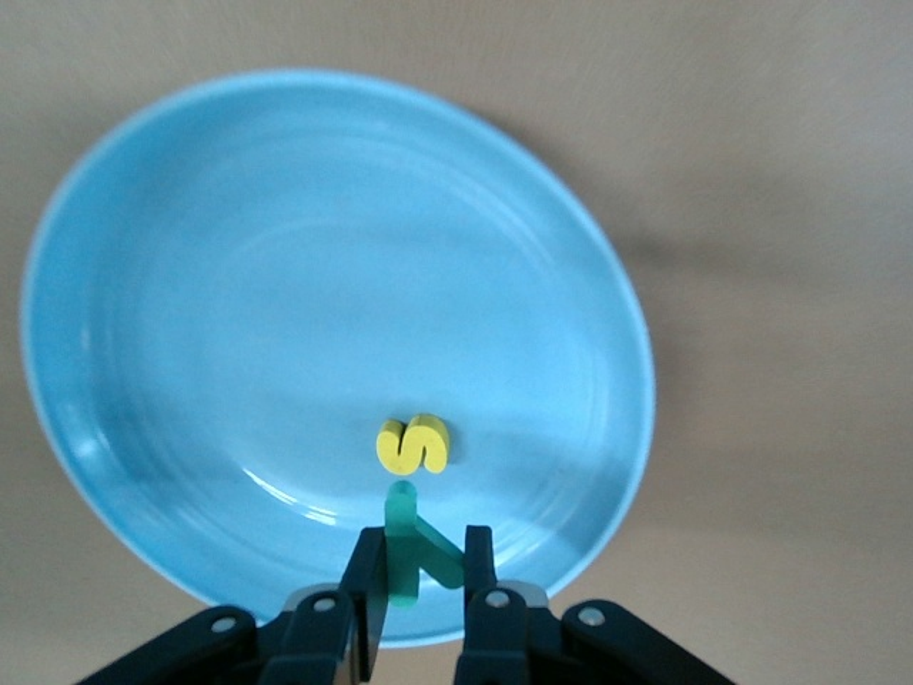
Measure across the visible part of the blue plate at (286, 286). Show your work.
Actual span ≈ 19.0 cm
Edges: (25, 368), (641, 313)
Apparent span = √((641 − 25)² + (368 − 313)²) = 618 px
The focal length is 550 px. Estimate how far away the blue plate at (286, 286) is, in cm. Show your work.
Depth = focal length × actual span ÷ apparent span = 550 × 19.0 ÷ 618 = 16.9 cm
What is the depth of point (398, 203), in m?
0.163
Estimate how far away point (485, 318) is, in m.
0.175
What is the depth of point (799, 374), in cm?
18.0
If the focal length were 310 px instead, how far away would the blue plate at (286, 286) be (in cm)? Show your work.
Depth = focal length × actual span ÷ apparent span = 310 × 19.0 ÷ 618 = 9.5 cm
